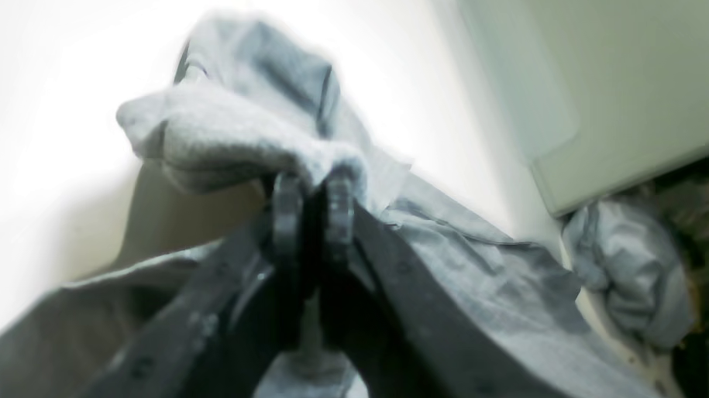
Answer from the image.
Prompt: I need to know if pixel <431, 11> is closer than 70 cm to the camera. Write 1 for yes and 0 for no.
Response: 0

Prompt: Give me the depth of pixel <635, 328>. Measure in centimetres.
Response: 69.2 cm

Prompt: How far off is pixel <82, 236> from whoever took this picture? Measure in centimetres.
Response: 24.8 cm

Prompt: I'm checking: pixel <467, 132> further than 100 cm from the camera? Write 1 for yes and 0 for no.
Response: 0

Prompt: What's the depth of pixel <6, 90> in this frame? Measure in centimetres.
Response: 26.2 cm

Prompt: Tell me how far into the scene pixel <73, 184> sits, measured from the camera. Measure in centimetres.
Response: 25.9 cm

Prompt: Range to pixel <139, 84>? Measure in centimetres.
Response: 33.1 cm

